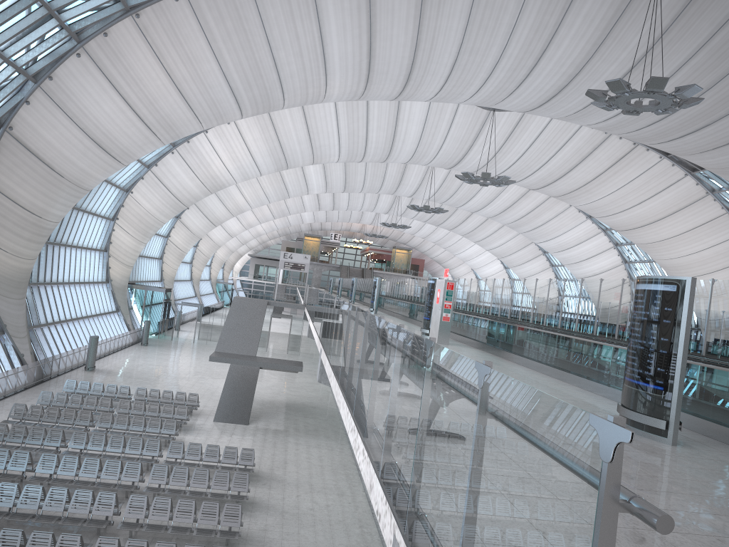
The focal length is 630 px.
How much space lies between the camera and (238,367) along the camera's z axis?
30568mm

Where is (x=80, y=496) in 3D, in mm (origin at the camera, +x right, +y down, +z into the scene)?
(-6422, 5023, 14255)

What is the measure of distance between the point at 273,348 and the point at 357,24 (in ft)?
112

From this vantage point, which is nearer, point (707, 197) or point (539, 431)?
point (539, 431)

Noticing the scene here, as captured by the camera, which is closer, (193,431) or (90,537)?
(90,537)

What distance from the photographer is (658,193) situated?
46.7 m

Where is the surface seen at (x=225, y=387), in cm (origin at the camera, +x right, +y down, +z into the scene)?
(-632, 516, 2867)

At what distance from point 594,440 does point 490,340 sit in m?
15.9

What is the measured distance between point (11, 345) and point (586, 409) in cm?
2726

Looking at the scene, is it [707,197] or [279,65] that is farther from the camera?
[707,197]

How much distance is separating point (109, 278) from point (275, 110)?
20905mm

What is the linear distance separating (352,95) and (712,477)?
28.9 m

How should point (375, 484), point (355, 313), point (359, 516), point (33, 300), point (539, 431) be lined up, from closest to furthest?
point (539, 431)
point (375, 484)
point (355, 313)
point (359, 516)
point (33, 300)

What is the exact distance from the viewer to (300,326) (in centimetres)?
5223

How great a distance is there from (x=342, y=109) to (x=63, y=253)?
19.7 meters

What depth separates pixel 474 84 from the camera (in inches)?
1213

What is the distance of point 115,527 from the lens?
48.1 ft

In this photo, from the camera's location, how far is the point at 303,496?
1838 centimetres

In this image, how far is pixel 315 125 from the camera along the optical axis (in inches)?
1721

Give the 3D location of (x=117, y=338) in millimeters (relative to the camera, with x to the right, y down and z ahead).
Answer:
(-16324, 4311, 41779)

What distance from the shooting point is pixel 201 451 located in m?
19.5

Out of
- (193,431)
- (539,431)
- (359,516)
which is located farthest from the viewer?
(193,431)

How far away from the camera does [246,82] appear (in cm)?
2782
